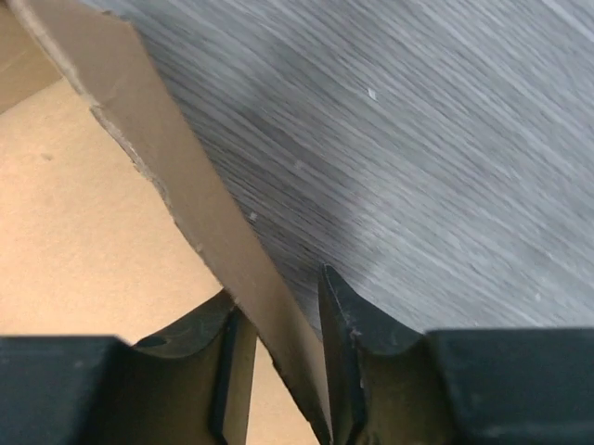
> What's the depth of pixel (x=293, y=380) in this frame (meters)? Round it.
0.11
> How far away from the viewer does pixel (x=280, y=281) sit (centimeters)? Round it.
15
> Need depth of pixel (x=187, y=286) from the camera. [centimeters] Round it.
15
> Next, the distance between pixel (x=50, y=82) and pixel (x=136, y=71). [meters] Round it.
0.04
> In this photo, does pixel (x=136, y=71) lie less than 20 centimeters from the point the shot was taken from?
Yes
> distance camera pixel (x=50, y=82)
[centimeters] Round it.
12
